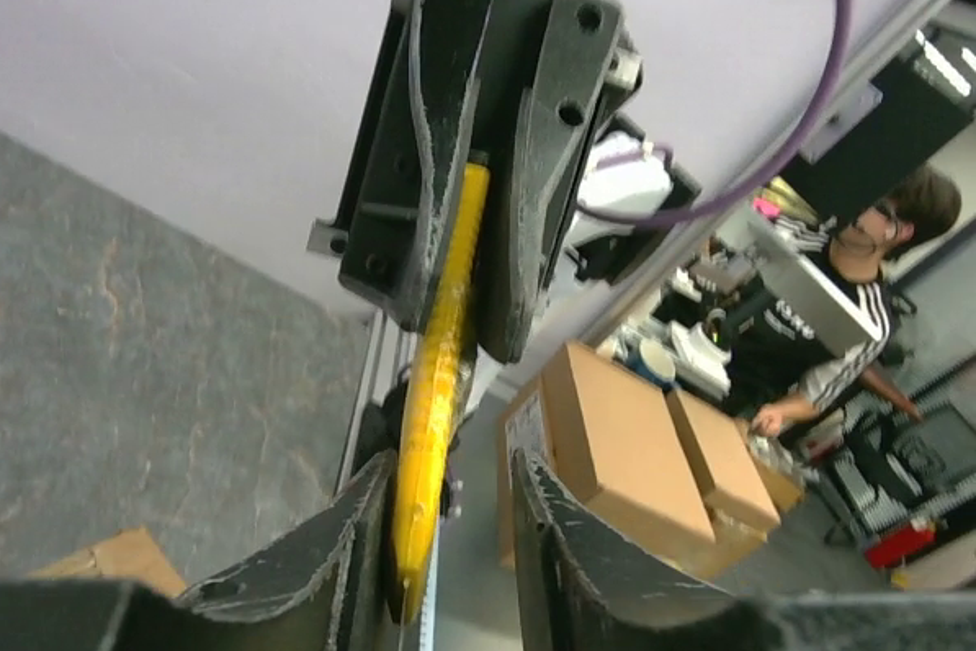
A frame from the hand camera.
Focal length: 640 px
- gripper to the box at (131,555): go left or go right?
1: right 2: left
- 2
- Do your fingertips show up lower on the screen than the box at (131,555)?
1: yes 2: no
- 2
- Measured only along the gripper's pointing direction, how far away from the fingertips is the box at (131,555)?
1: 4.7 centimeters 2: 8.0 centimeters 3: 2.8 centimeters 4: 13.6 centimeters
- 1
